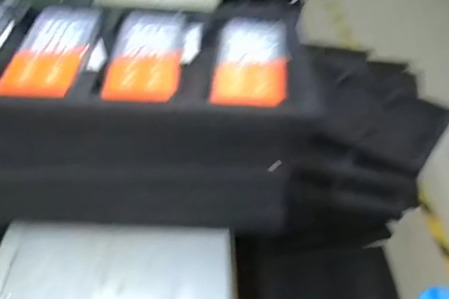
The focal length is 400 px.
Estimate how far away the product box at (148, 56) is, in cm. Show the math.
Edges: (143, 11), (143, 102)
Real size ≈ 10.8 cm
Apparent size = 102 - 11 = 91 px
Distance = focal length * real size / apparent size = 400 * 10.8 / 91 = 47.5 cm
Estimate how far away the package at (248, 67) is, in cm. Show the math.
Edges: (247, 18), (247, 106)
Real size ≈ 10.7 cm
Apparent size = 106 - 18 = 88 px
Distance = focal length * real size / apparent size = 400 * 10.7 / 88 = 48.6 cm
